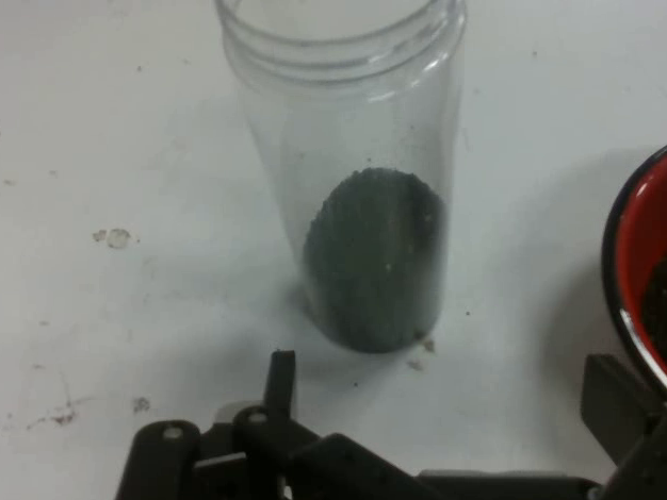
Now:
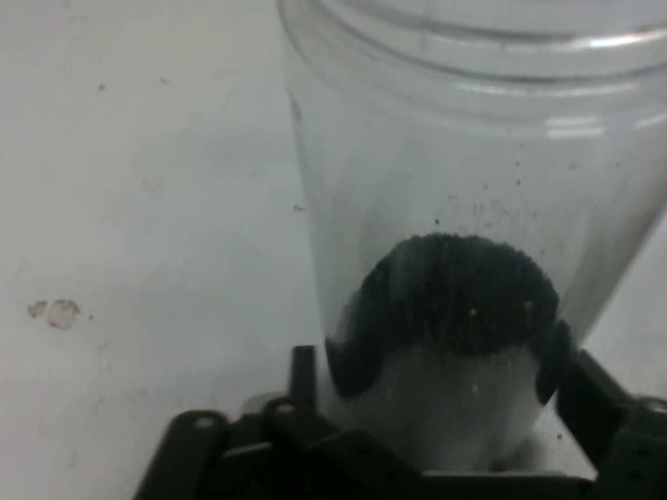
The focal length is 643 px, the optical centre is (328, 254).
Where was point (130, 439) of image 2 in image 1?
[168, 322]
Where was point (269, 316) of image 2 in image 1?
[266, 237]
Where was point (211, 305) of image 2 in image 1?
[224, 231]
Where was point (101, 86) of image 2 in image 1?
[138, 68]
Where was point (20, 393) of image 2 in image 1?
[91, 293]
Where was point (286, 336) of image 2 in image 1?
[278, 251]
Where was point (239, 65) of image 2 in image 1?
hidden
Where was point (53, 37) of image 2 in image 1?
[100, 28]
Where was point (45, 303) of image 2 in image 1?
[105, 231]
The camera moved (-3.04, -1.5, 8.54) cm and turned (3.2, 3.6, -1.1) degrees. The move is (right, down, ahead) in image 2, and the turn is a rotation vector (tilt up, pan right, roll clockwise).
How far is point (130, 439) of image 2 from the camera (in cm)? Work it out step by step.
Same point in image 1: (168, 322)
Lens distortion: small
Without the rotation = (168, 322) rotated by (-3.2, -3.6, 1.1) degrees = (121, 357)
Disparity in y = 357 - 439 = -82 px
Pixels from centre = 357 - 254 = 103 px
Depth = (focal length × move down - pixels from centre × move ahead) / disparity = (643 × (-1.5) - 103 × 8.54) / (-82) = (-964.5 - 879.62) / (-82) = -1844.12 / (-82) = 22.5 cm
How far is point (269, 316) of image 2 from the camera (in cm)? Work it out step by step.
Same point in image 1: (266, 237)
Lens distortion: small
Without the rotation = (266, 237) rotated by (-3.2, -3.6, 1.1) degrees = (225, 271)
Disparity in y = 271 - 316 = -45 px
Pixels from centre = 271 - 254 = 17 px
Depth = (focal length × move down - pixels from centre × move ahead) / disparity = (643 × (-1.5) - 17 × 8.54) / (-45) = (-964.5 - 145.18) / (-45) = -1109.68 / (-45) = 24.7 cm
